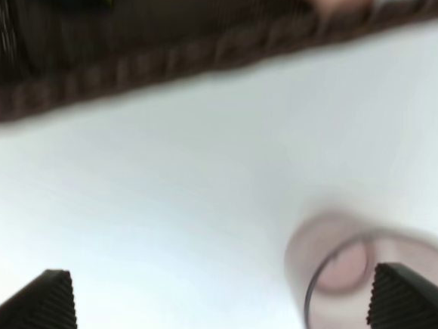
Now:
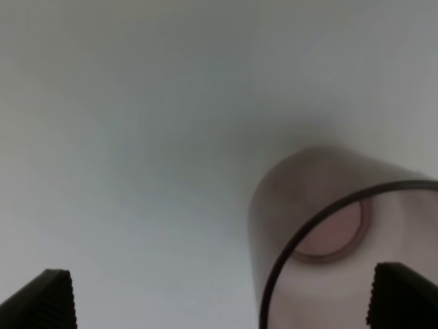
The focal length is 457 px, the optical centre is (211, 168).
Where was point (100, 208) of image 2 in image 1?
[178, 274]
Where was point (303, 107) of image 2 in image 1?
[325, 198]
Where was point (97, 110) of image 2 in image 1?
[177, 203]
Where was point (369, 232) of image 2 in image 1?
hidden
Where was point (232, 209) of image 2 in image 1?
[275, 274]
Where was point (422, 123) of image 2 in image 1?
[412, 209]
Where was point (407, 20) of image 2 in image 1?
[395, 137]
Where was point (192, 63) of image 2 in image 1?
[244, 169]
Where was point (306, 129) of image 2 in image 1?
[328, 214]
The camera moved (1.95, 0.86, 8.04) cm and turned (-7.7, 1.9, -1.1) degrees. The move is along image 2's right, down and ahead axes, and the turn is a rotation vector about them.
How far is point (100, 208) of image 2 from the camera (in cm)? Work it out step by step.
Match in image 1: (178, 274)
Lens distortion: small
Without the rotation = (178, 274) rotated by (7.7, -1.9, 1.1) degrees = (162, 210)
Shift in x = 162 - 100 = 62 px
Pixels from centre = 162 - 211 = -49 px
Depth = (focal length * move right - pixels from centre * move ahead) / shift = (457 * 1.95 - (-49) * 8.04) / 62 = (891.15 - (-393.96)) / 62 = 1285.11 / 62 = 20.7 cm
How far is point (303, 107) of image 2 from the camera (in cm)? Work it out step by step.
Match in image 1: (325, 198)
Lens distortion: small
Without the rotation = (325, 198) rotated by (7.7, -1.9, 1.1) degrees = (309, 139)
Shift in y = 139 - 107 = 32 px
Pixels from centre = 139 - 168 = -29 px
Depth = (focal length * move down - pixels from centre * move ahead) / shift = (457 * 0.86 - (-29) * 8.04) / 32 = (393.02 - (-233.16)) / 32 = 626.18 / 32 = 19.6 cm
